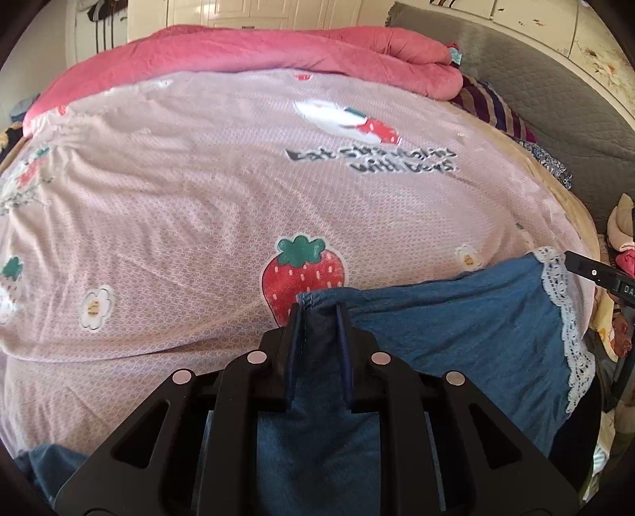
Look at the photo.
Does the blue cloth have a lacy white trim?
Yes, there is white lace along one edge of the blue cloth.
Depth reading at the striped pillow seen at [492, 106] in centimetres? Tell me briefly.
Depth: 70.1cm.
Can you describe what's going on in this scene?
Black gripper jaws reach over a bed covered with a pale pink sheet printed with fruit and flowers. A blue piece of fabric lies between the jaws, and a brighter pink bedding roll stretches across the far side. A grey padded panel and white cabinet doors are visible in the background.
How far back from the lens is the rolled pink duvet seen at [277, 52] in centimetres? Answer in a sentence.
It's roughly 41.8cm from the lens.
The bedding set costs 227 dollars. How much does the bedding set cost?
227 dollars
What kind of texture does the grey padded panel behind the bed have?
It has a quilted texture with stitched lines.
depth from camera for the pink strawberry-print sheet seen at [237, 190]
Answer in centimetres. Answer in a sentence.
The pink strawberry-print sheet seen at [237, 190] sits about 19.4cm away.
